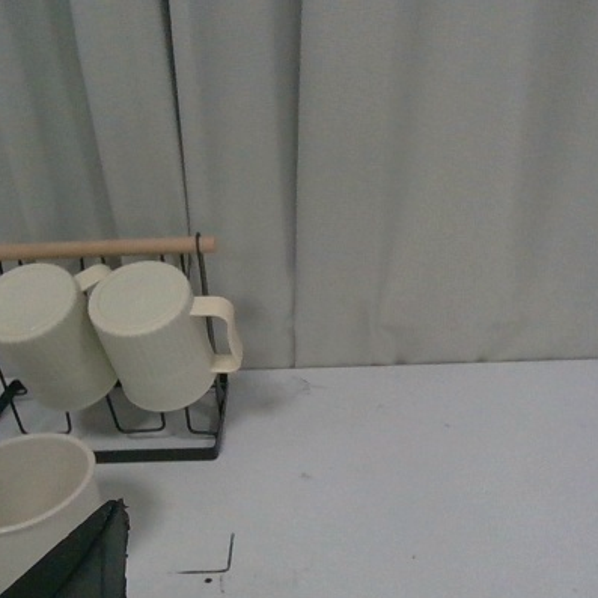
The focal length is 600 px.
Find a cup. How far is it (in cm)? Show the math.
Pixel: (145, 312)
Edge pixels: (138, 262), (200, 396)
Size in the image = sqrt((200 - 138)^2 + (396 - 262)^2) = 148 px
Actual size: about 11.7 cm
Depth = focal length * actual size / size in the image = 600 * 11.7 / 148 = 47.4 cm
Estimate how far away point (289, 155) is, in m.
0.521
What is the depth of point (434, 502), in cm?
47.8
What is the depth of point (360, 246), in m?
0.567
